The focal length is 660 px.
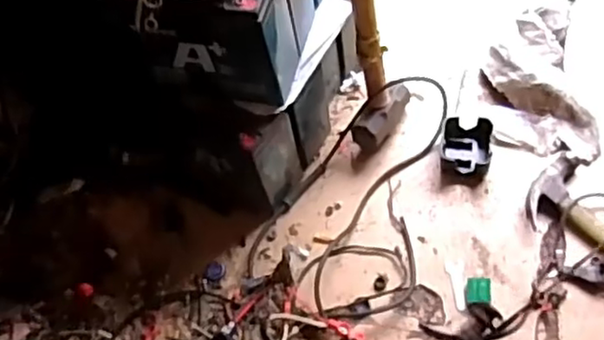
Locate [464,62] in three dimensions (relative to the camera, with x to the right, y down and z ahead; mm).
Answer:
(261, -173, 1037)

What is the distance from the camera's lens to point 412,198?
0.924 metres

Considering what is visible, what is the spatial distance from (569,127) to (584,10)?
0.860 ft

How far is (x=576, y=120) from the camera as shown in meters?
0.928

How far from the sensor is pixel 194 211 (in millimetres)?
952

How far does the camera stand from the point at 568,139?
3.056ft

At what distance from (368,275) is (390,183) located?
0.142 metres

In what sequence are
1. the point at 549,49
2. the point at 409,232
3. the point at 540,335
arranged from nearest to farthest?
the point at 540,335 → the point at 409,232 → the point at 549,49

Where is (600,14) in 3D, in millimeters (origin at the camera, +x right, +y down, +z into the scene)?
(501, -261, 1065)

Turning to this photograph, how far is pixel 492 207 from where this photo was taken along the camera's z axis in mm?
903

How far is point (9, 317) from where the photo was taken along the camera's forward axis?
90.6 cm

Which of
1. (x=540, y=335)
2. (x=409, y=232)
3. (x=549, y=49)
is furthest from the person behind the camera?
(x=549, y=49)

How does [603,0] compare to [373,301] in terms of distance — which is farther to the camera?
[603,0]

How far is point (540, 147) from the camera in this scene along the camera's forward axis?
935 mm

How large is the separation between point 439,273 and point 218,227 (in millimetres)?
310

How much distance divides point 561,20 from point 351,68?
13.50 inches

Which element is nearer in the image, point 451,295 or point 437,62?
point 451,295

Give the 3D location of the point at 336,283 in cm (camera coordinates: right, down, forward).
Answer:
(4.7, 14.8, 87.3)

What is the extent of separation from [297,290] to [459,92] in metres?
0.393

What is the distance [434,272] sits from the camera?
2.844ft

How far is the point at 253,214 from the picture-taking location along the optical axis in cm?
92.9

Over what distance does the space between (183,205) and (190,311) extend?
0.155m
